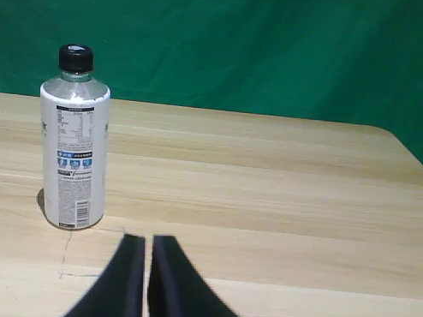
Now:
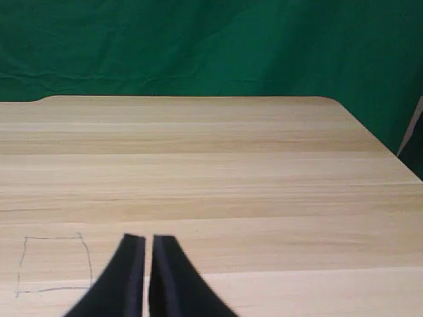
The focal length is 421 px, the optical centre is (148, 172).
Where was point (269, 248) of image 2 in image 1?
[311, 266]
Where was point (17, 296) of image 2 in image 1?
[61, 277]
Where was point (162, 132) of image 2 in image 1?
[210, 143]
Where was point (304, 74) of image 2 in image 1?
[357, 104]
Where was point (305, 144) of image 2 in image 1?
[355, 170]
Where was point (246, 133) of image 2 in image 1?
[294, 153]
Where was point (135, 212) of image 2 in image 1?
[179, 215]
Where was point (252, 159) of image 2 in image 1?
[299, 179]
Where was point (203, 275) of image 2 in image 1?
[242, 282]
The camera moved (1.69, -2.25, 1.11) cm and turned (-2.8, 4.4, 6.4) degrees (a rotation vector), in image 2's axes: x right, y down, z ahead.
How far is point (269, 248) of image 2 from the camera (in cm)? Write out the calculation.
In image 1: (311, 266)
Lens distortion: small
Corrected for the turn = (311, 266) rotated by (2.8, -4.4, -6.4) degrees = (282, 226)
Shift in y = 226 - 248 = -22 px
Pixels from centre = 226 - 172 = 54 px
Depth = (focal length * move down - pixels from centre * move ahead) / shift = (421 * (-2.25) - 54 * 1.11) / (-22) = (-947.25 - 59.94) / (-22) = -1007.19 / (-22) = 45.8 cm
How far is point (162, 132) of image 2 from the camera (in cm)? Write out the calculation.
In image 1: (210, 143)
Lens distortion: small
Corrected for the turn = (210, 143) rotated by (2.8, -4.4, -6.4) degrees = (173, 118)
Shift in y = 118 - 132 = -14 px
Pixels from centre = 118 - 172 = -54 px
Depth = (focal length * move down - pixels from centre * move ahead) / shift = (421 * (-2.25) - (-54) * 1.11) / (-14) = (-947.25 - (-59.94)) / (-14) = -887.31 / (-14) = 63.4 cm
